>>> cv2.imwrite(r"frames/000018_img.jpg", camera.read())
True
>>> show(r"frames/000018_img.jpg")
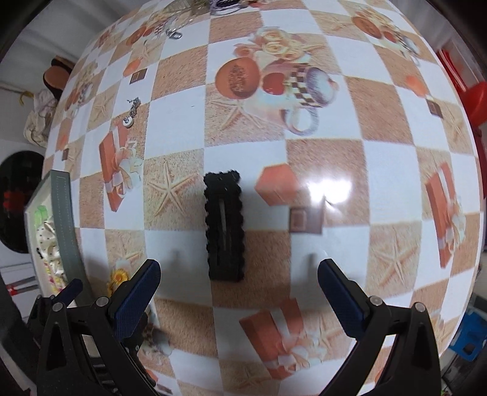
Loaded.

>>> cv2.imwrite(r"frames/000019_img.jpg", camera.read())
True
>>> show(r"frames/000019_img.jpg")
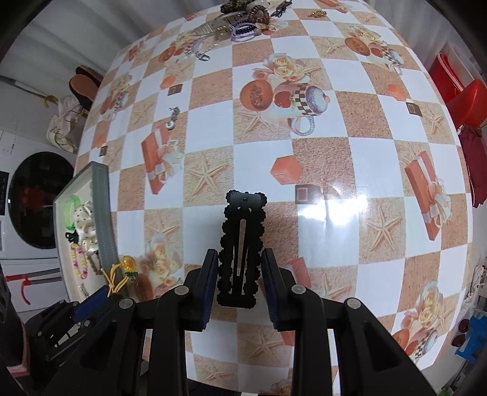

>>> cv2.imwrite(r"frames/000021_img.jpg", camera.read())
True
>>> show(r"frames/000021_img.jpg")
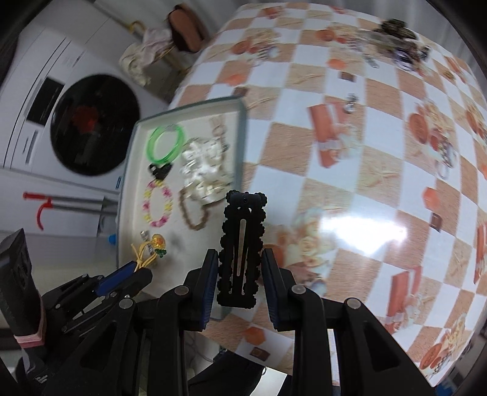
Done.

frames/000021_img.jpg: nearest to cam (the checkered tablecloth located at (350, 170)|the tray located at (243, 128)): checkered tablecloth
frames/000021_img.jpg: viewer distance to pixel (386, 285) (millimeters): 162
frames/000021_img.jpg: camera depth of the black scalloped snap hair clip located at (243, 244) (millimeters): 122
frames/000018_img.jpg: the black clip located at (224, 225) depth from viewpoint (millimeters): 134
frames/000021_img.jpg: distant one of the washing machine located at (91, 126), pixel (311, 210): washing machine located at (91, 126)
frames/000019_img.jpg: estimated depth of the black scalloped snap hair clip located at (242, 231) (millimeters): 123
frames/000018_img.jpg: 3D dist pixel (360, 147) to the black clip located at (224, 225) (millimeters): 122
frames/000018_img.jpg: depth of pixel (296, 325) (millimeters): 129
